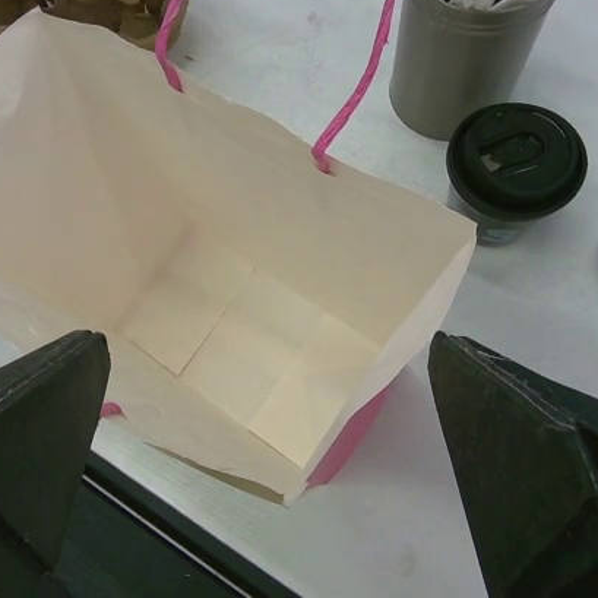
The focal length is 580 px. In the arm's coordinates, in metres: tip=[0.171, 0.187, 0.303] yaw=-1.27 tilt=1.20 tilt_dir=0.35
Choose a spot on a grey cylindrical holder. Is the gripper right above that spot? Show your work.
Grey cylindrical holder: pixel (462, 57)
Going straight down, the gripper lands at: (310, 400)
Error right in the picture: about 0.117 m
Error up in the picture: about 0.228 m
Picture right, in the arm's axes = (cos(yaw), sin(yaw)) = (cos(-1.27), sin(-1.27)) = (0.296, -0.955)
Picture up, in the arm's axes = (-sin(yaw), cos(yaw)) = (0.955, 0.296)
Move = error right * picture right + error up * picture up = 0.117 * (0.296, -0.955) + 0.228 * (0.955, 0.296) = (0.252, -0.044) m
Goal = tip + move = (0.171, 0.187) + (0.252, -0.044) = (0.423, 0.143) m
Distance to move = sqrt(0.252^2 + (-0.044)^2) = 0.256 m
Lined up (within 0.02 m)? 0.256 >= 0.02, so no
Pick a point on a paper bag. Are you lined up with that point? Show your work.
Paper bag: pixel (260, 290)
Going straight down, the gripper lands at: (310, 400)
Error right in the picture: about -0.039 m
Error up in the picture: about 0.089 m
Picture right, in the arm's axes = (cos(yaw), sin(yaw)) = (cos(-1.27), sin(-1.27)) = (0.296, -0.955)
Picture up, in the arm's axes = (-sin(yaw), cos(yaw)) = (0.955, 0.296)
Move = error right * picture right + error up * picture up = -0.039 * (0.296, -0.955) + 0.089 * (0.955, 0.296) = (0.073, 0.064) m
Goal = tip + move = (0.171, 0.187) + (0.073, 0.064) = (0.244, 0.251) m
Distance to move = sqrt(0.073^2 + 0.064^2) = 0.097 m
Lined up (within 0.02 m)? 0.097 >= 0.02, so no
